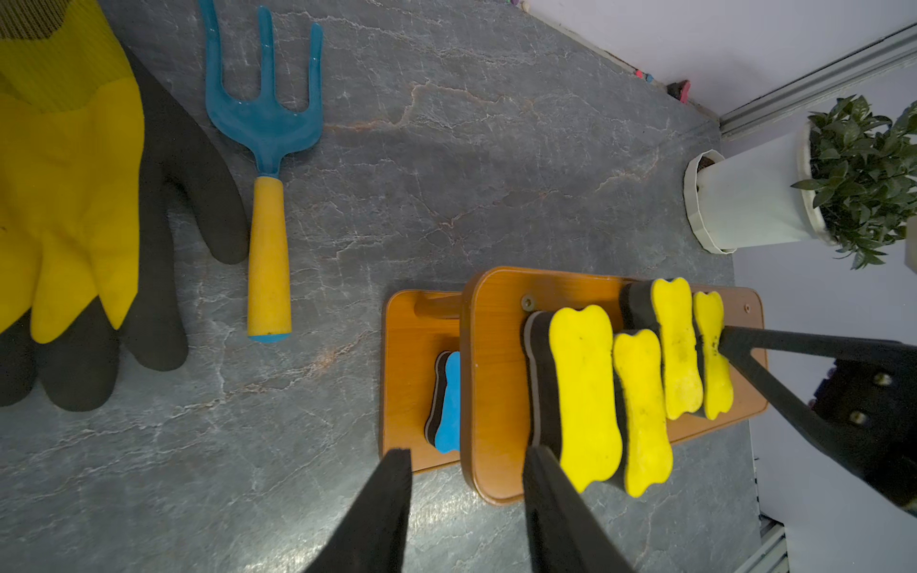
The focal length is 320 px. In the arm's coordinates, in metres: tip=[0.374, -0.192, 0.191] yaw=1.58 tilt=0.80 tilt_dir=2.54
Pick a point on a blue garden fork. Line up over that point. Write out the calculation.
Blue garden fork: pixel (272, 130)
Going straight down, the gripper lands at: (462, 464)
Offset right in the picture ≈ -0.060 m
Offset up in the picture ≈ 0.170 m
Picture right, in the arm's axes = (cos(yaw), sin(yaw)) = (cos(1.58), sin(1.58)) = (-0.009, 1.000)
Picture up, in the arm's axes = (-sin(yaw), cos(yaw)) = (-1.000, -0.009)
Move = offset right × picture right + offset up × picture up = -0.060 × (-0.009, 1.000) + 0.170 × (-1.000, -0.009) = (-0.169, -0.062) m
Target = tip + move = (0.374, -0.192) + (-0.169, -0.062) = (0.205, -0.254) m
Distance to move = √((-0.169)² + (-0.062)²) = 0.180 m
Already lined up (within 0.02 m)? 0.180 ≥ 0.02, so no
